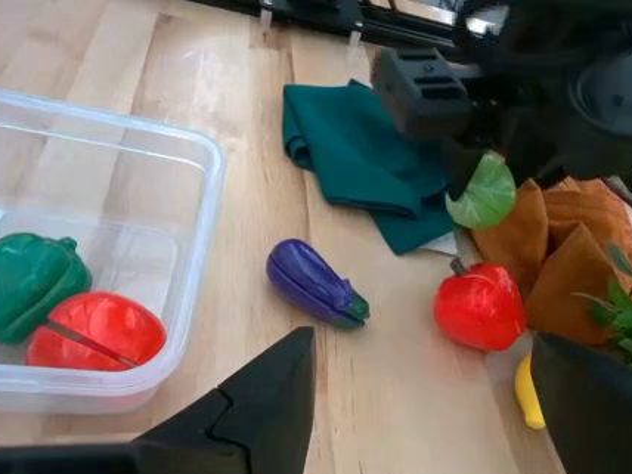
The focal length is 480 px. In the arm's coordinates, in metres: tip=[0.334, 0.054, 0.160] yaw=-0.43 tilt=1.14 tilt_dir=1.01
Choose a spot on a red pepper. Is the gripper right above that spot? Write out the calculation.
Red pepper: at (482, 307)
Spot straight below the gripper: below the image
Error right in the image ≈ 0.093 m
Error up in the image ≈ 0.135 m
Image right, in the arm's axes = (cos(yaw), sin(yaw)) = (cos(-0.43), sin(-0.43)) = (0.909, -0.417)
Image up, in the arm's axes = (-sin(yaw), cos(yaw)) = (0.417, 0.909)
Move = error right × image right + error up × image up = 0.093 × (0.909, -0.417) + 0.135 × (0.417, 0.909) = (0.141, 0.084) m
New position = tip + move = (0.334, 0.054) + (0.141, 0.084) = (0.475, 0.138) m
Distance to move = √(0.141² + 0.084²) = 0.164 m
Lined up (within 0.02 m)? 0.164 ≥ 0.02, so no
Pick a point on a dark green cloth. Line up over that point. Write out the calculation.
Dark green cloth: at (362, 143)
Spot straight below the gripper: below the image
Error right in the image ≈ 0.013 m
Error up in the image ≈ 0.310 m
Image right, in the arm's axes = (cos(yaw), sin(yaw)) = (cos(-0.43), sin(-0.43)) = (0.909, -0.417)
Image up, in the arm's axes = (-sin(yaw), cos(yaw)) = (0.417, 0.909)
Move = error right × image right + error up × image up = 0.013 × (0.909, -0.417) + 0.310 × (0.417, 0.909) = (0.141, 0.276) m
New position = tip + move = (0.334, 0.054) + (0.141, 0.276) = (0.475, 0.330) m
Distance to move = √(0.141² + 0.276²) = 0.310 m
Lined up already (within 0.02 m)? 0.310 ≥ 0.02, so no
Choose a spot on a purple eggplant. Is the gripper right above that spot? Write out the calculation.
Purple eggplant: at (315, 281)
Spot straight below the gripper: below the image
Error right in the image ≈ -0.014 m
Error up in the image ≈ 0.142 m
Image right, in the arm's axes = (cos(yaw), sin(yaw)) = (cos(-0.43), sin(-0.43)) = (0.909, -0.417)
Image up, in the arm's axes = (-sin(yaw), cos(yaw)) = (0.417, 0.909)
Move = error right × image right + error up × image up = -0.014 × (0.909, -0.417) + 0.142 × (0.417, 0.909) = (0.046, 0.135) m
New position = tip + move = (0.334, 0.054) + (0.046, 0.135) = (0.380, 0.189) m
Distance to move = √(0.046² + 0.135²) = 0.143 m
Lined up (within 0.02 m)? 0.143 ≥ 0.02, so no
